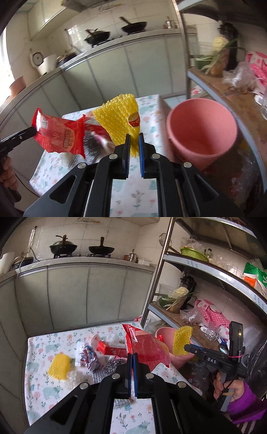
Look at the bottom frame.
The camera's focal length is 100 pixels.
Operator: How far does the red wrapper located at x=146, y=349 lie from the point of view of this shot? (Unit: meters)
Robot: 0.143 meters
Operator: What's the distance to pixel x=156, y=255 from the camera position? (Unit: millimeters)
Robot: 1009 millimeters
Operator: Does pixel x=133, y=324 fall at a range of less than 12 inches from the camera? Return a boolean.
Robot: false
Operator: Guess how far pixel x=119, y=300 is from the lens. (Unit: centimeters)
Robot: 114.0 centimeters
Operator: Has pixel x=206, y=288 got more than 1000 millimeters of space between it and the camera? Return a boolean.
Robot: false
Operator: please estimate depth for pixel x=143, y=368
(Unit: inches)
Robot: 3.7 inches
